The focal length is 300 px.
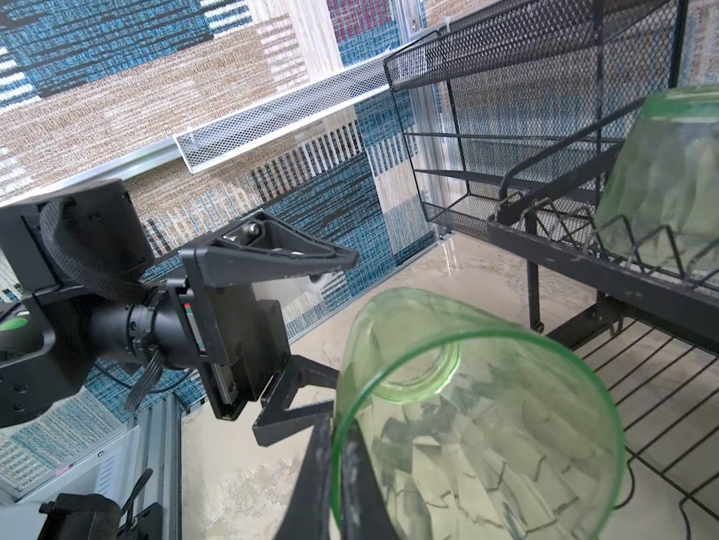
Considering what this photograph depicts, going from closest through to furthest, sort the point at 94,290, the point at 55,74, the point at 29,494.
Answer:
the point at 94,290
the point at 55,74
the point at 29,494

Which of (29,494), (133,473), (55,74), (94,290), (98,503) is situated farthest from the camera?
(29,494)

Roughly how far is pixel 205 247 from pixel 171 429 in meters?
0.529

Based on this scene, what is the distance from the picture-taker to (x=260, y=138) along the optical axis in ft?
1.590

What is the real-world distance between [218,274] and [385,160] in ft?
1.964

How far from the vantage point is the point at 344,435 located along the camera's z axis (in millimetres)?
82

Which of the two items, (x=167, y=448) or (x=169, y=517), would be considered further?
(x=167, y=448)

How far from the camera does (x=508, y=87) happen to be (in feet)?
1.750

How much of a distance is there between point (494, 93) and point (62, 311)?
65.2 centimetres

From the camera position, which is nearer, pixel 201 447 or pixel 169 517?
pixel 169 517

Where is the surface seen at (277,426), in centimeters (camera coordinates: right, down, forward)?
(-5.3, 9.2, 18.9)

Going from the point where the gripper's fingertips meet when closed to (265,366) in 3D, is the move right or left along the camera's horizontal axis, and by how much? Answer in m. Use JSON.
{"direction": "left", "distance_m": 0.061}

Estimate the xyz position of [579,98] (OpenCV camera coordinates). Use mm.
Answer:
(314, -231, 462)

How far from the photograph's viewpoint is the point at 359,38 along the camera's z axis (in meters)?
0.580

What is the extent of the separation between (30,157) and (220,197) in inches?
10.11

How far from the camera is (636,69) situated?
37.5 cm

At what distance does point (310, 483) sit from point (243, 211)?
0.557 meters

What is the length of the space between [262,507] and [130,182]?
485 millimetres

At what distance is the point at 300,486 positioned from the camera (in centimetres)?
6.7

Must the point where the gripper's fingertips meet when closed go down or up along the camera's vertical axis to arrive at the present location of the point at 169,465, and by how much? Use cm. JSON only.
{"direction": "down", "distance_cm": 24.0}

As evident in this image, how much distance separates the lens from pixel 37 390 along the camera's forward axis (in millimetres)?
166

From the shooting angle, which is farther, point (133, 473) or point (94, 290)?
point (133, 473)

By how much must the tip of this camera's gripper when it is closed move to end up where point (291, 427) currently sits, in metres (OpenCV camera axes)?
(-0.035, 0.044, 0.096)

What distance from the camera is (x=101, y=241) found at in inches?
6.73

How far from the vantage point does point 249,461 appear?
42.8cm

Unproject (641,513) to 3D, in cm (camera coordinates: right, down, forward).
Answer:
(22.9, 18.6, 27.0)

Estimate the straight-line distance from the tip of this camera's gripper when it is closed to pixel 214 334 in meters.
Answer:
0.097
